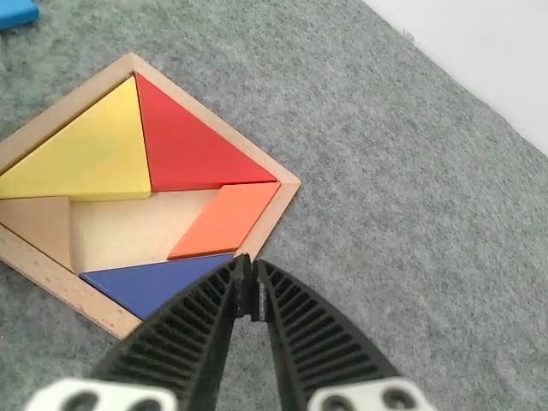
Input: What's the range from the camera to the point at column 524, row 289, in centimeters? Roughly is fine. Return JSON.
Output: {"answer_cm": 28}
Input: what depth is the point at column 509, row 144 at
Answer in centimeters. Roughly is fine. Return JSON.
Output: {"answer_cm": 36}
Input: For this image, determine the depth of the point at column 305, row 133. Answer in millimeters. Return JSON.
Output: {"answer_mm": 256}
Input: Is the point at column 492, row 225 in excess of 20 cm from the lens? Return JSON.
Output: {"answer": true}
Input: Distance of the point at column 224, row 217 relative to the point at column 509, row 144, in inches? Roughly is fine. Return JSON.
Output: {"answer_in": 11}
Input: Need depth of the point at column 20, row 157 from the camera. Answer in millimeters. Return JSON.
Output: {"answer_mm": 170}
